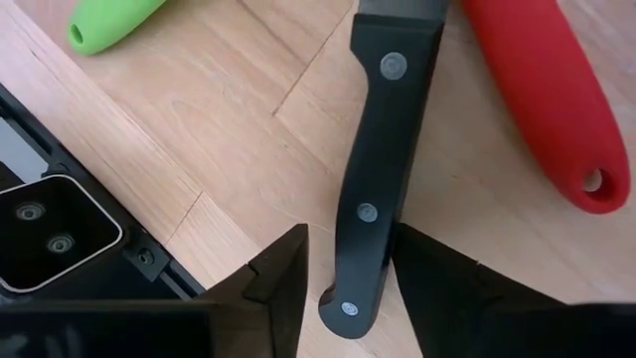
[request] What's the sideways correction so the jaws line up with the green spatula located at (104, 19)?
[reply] left 3.4 in
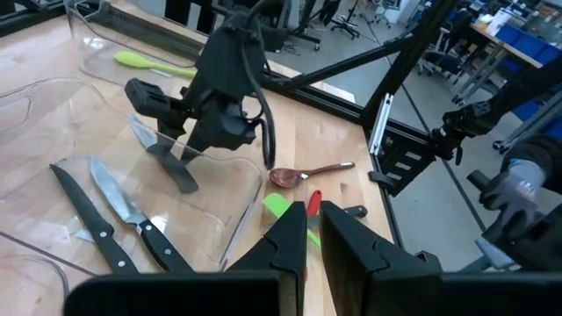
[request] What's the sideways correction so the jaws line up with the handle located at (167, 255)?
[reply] left 5.1 in
